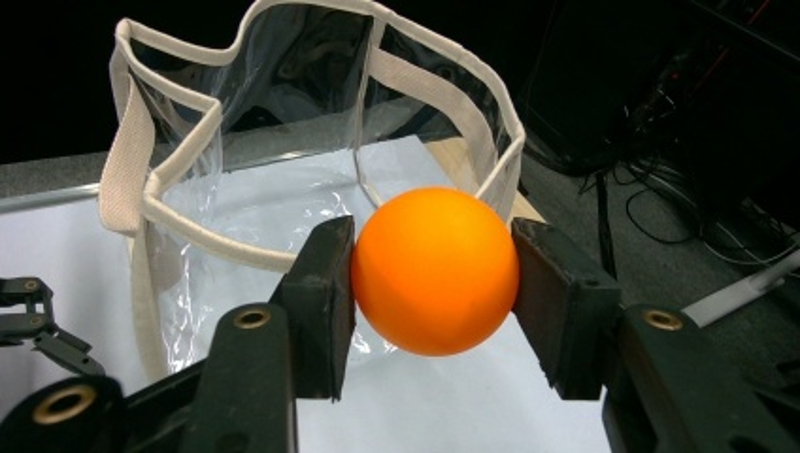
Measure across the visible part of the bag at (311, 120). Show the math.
True span: about 25.9 cm
Opposite edges: (101, 218), (466, 49)
Apparent span = sqrt((466 - 101)^2 + (218 - 49)^2) = 402 px
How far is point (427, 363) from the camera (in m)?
0.355
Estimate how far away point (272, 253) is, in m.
0.149
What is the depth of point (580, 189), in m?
1.571
